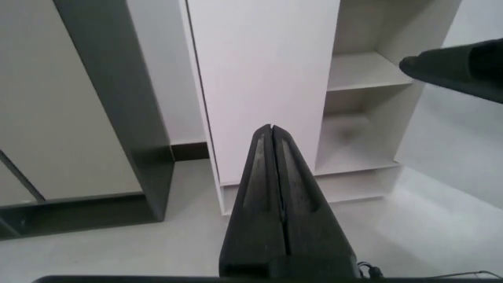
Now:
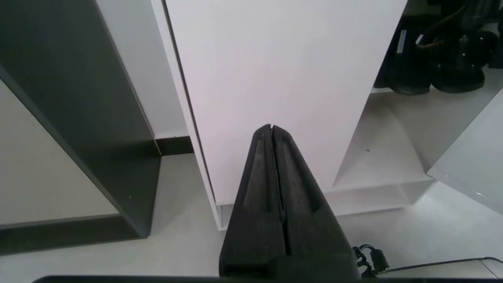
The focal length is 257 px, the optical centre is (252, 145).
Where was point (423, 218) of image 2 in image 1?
[400, 205]
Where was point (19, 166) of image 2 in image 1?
[76, 142]
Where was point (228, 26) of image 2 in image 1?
[226, 36]
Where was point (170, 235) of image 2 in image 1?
[181, 221]
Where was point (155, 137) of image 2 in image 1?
[170, 143]
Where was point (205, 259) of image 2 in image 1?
[210, 239]
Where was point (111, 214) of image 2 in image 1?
[136, 193]
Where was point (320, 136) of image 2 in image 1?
[296, 119]
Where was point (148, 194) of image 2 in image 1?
[163, 187]
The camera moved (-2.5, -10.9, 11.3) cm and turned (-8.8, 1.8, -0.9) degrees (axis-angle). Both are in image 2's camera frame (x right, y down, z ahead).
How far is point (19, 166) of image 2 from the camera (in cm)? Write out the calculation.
Match in image 1: (76, 142)
Lens distortion: small
Without the rotation = (76, 142) rotated by (8.8, -1.8, 0.9) degrees = (62, 99)
Parallax in y = 99 − 166 = -67 px
Pixels from centre = 99 − 145 = -46 px
Depth = (focal length × move down − pixels from centre × move ahead) ÷ parallax = (257 × (-10.9) − (-46) × 11.3) ÷ (-67) = (-2801.3 − (-519.8)) ÷ (-67) = -2281.5 ÷ (-67) = 34.1 cm
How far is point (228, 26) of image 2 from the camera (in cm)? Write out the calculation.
Match in image 1: (226, 36)
Lens distortion: small
Without the rotation = (226, 36) rotated by (8.8, -1.8, 0.9) degrees = (217, -15)
Parallax in y = -15 − 26 = -41 px
Pixels from centre = -15 − 145 = -160 px
Depth = (focal length × move down − pixels from centre × move ahead) ÷ parallax = (257 × (-10.9) − (-160) × 11.3) ÷ (-41) = (-2801.3 − (-1808)) ÷ (-41) = -993.3 ÷ (-41) = 24.2 cm
